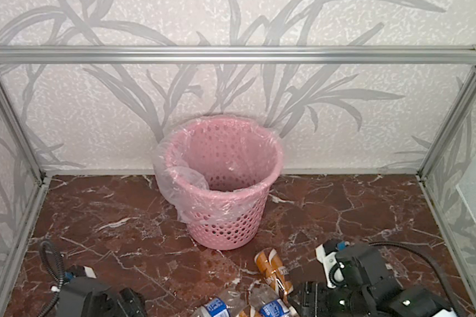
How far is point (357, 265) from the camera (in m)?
0.628
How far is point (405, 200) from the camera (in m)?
1.180
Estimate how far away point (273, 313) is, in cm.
90.1
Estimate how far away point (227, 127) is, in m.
1.016
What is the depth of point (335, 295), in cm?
70.6
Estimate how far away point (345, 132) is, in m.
1.185
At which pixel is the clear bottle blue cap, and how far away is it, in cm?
(215, 313), 89.1 cm
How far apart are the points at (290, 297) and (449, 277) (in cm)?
49.6
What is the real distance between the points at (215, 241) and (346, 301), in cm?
41.2
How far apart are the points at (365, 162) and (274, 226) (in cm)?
40.0
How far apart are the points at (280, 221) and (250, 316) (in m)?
0.337
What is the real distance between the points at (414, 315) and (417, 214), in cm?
67.7
